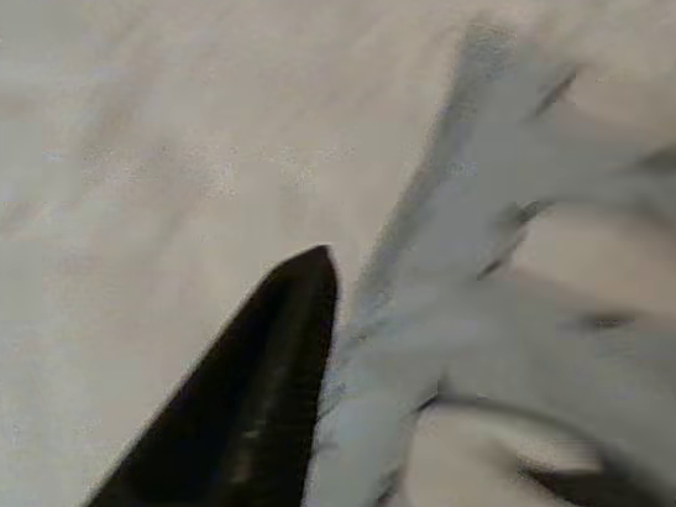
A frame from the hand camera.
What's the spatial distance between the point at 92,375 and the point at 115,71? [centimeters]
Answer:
31.9 centimeters.
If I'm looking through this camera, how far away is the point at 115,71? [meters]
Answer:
0.750 meters.
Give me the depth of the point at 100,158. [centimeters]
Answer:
67.2 centimeters.
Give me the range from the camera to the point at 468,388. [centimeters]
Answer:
35.1 centimeters.
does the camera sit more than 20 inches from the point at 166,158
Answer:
Yes.
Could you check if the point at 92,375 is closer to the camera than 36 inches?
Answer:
Yes.
